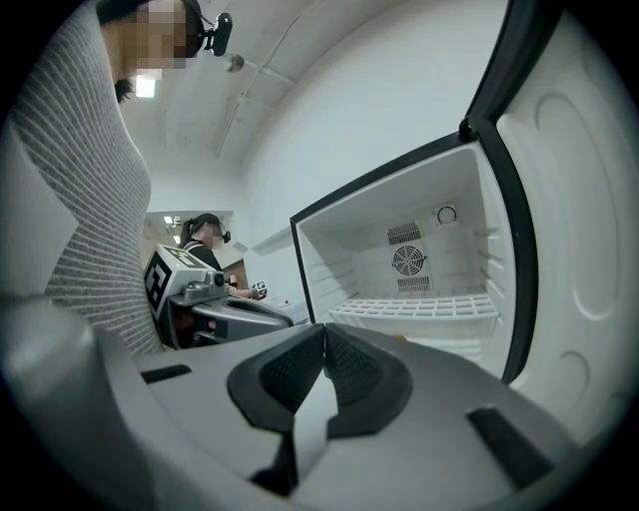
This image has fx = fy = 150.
Of the two, the point at (235, 248) and the point at (273, 185), the farther is the point at (235, 248).
Seen from the camera, of the point at (297, 132) and the point at (260, 183) the further one is the point at (260, 183).
As the crow flies, the point at (235, 248) to the point at (260, 183) is 117 centimeters.
